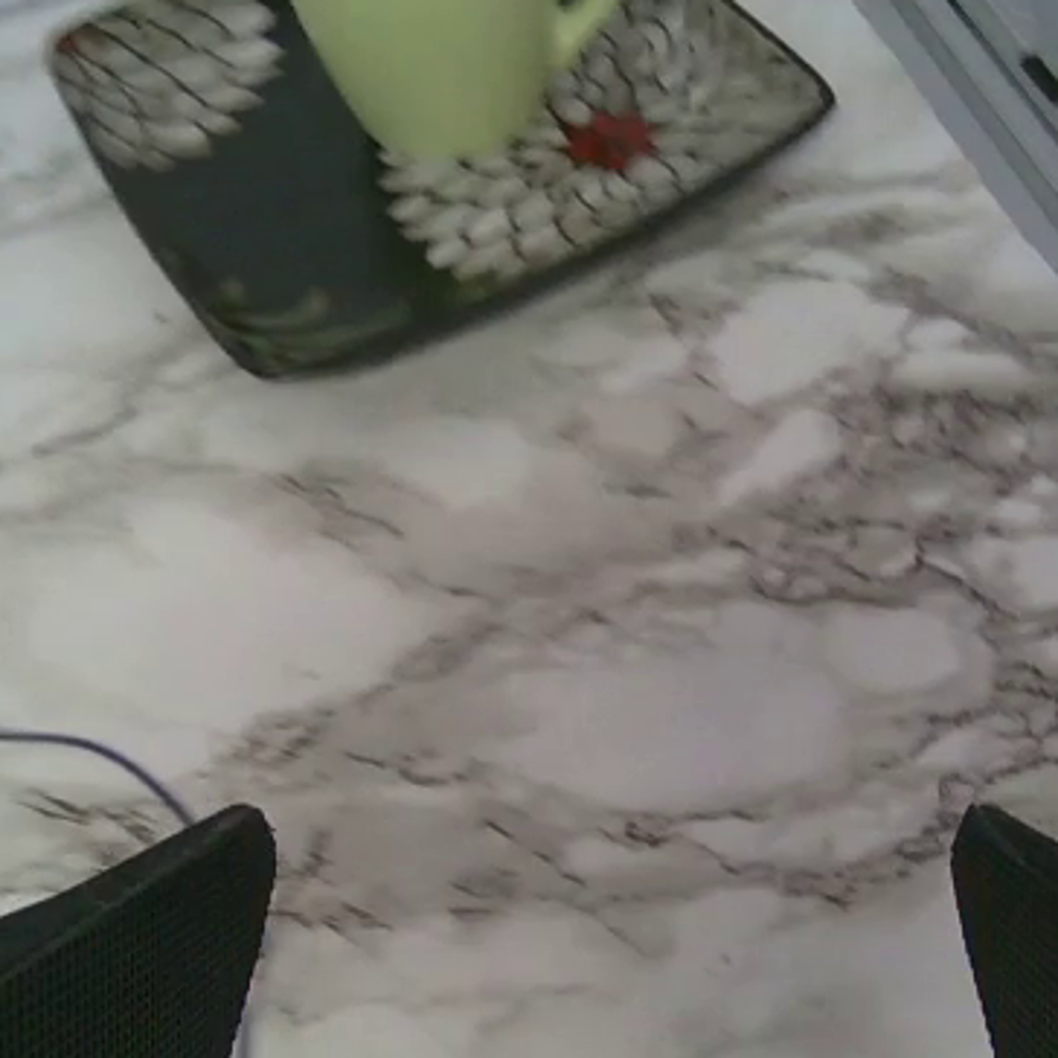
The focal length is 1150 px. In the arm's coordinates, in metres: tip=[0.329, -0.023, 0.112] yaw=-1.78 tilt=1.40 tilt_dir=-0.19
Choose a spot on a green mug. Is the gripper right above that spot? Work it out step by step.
Green mug: at (446, 74)
Spot straight below the gripper: (655, 1024)
Gap right in the image: about -0.052 m
Gap up in the image: about 0.256 m
Image right, in the arm's axes = (cos(yaw), sin(yaw)) = (cos(-1.78), sin(-1.78)) = (-0.208, -0.978)
Image up, in the arm's axes = (-sin(yaw), cos(yaw)) = (0.978, -0.208)
Move = gap right * image right + gap up * image up = -0.052 * (-0.208, -0.978) + 0.256 * (0.978, -0.208) = (0.261, -0.002) m
New position = tip + move = (0.329, -0.023) + (0.261, -0.002) = (0.590, -0.025) m
Distance to move = sqrt(0.261^2 + (-0.002)^2) = 0.261 m
Lined up (within 0.02 m)? 0.261 >= 0.02, so no
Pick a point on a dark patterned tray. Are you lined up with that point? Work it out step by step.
Dark patterned tray: at (324, 254)
Spot straight below the gripper: (655, 1024)
Gap right in the image: about -0.093 m
Gap up in the image: about 0.221 m
Image right, in the arm's axes = (cos(yaw), sin(yaw)) = (cos(-1.78), sin(-1.78)) = (-0.208, -0.978)
Image up, in the arm's axes = (-sin(yaw), cos(yaw)) = (0.978, -0.208)
Move = gap right * image right + gap up * image up = -0.093 * (-0.208, -0.978) + 0.221 * (0.978, -0.208) = (0.235, 0.045) m
New position = tip + move = (0.329, -0.023) + (0.235, 0.045) = (0.564, 0.022) m
Distance to move = sqrt(0.235^2 + 0.045^2) = 0.239 m
Lined up (within 0.02 m)? 0.239 >= 0.02, so no
